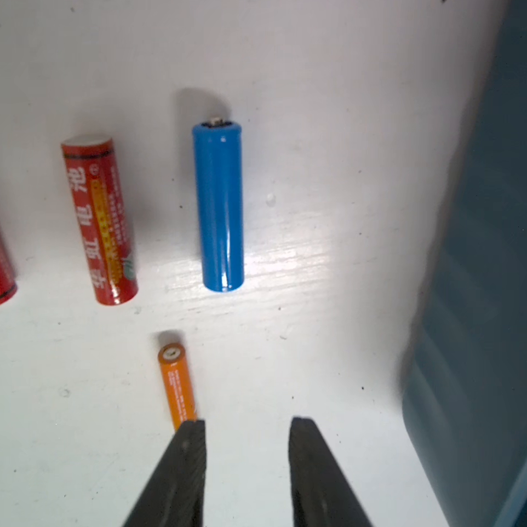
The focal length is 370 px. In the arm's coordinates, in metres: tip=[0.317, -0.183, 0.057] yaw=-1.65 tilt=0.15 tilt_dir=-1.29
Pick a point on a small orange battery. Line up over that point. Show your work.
Small orange battery: at (178, 384)
Where the gripper would land: (235, 319)
Offset right in the image ≈ -0.022 m
Offset up in the image ≈ -0.020 m
Image right, in the arm's axes = (cos(yaw), sin(yaw)) = (cos(-1.65), sin(-1.65)) = (-0.079, -0.997)
Image up, in the arm's axes = (-sin(yaw), cos(yaw)) = (0.997, -0.079)
Move = offset right · image right + offset up · image up = -0.022 · (-0.079, -0.997) + (-0.020) · (0.997, -0.079) = (-0.018, 0.024) m
New position = tip + move = (0.317, -0.183) + (-0.018, 0.024) = (0.299, -0.159) m
Distance to move = √((-0.018)² + 0.024²) = 0.030 m
Lined up to begin with (within 0.02 m)? 0.030 ≥ 0.02, so no
